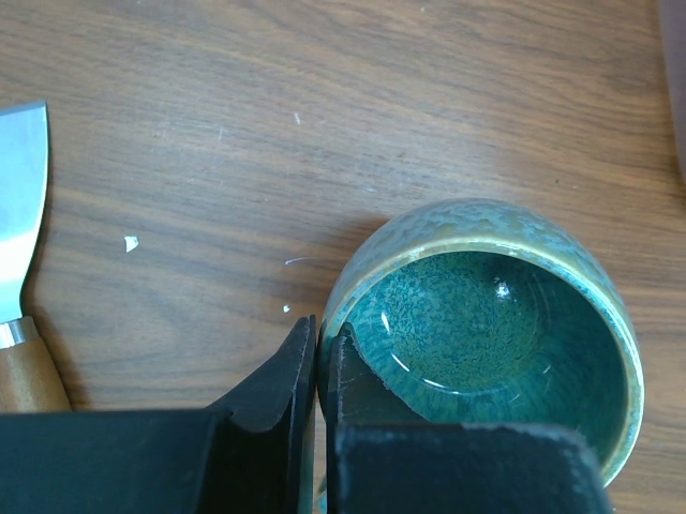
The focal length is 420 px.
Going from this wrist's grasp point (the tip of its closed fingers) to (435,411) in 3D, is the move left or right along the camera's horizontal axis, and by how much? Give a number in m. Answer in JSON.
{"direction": "right", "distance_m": 0.041}

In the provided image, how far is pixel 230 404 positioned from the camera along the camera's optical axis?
0.075 meters

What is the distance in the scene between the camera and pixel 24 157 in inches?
7.91

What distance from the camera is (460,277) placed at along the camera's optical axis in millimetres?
166

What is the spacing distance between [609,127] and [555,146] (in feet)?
0.123

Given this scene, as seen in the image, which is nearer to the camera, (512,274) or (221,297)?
(512,274)

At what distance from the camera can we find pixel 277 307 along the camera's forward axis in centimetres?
23.0

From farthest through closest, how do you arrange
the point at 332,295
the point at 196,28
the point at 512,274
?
1. the point at 196,28
2. the point at 512,274
3. the point at 332,295

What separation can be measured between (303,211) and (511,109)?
0.134 meters

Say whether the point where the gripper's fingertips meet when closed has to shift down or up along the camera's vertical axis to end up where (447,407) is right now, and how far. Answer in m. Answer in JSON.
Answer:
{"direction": "down", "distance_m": 0.033}

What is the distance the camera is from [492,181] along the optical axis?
0.243m

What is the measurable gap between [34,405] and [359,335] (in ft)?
0.536

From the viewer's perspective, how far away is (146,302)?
219 millimetres

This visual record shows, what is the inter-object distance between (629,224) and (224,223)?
24.5 centimetres

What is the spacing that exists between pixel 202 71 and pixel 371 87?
8.9 cm

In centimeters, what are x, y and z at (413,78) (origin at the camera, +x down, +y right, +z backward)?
(-10.1, 3.5, -23.0)

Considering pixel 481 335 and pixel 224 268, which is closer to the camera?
pixel 481 335

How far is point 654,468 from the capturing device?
28.2 cm

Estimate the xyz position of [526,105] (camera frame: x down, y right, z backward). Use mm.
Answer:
(-90, 103, -242)

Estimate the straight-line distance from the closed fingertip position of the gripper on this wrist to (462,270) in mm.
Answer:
59

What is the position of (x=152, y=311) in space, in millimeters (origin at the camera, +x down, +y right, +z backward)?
(27, -105, -220)

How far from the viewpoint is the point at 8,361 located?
195mm

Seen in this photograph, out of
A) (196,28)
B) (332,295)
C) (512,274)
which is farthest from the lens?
(196,28)

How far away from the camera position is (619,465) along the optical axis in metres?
0.116

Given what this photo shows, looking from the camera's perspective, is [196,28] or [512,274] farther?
[196,28]

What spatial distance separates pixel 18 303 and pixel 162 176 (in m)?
0.093

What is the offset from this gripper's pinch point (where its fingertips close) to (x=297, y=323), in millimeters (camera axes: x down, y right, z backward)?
(-4, -9, 13)
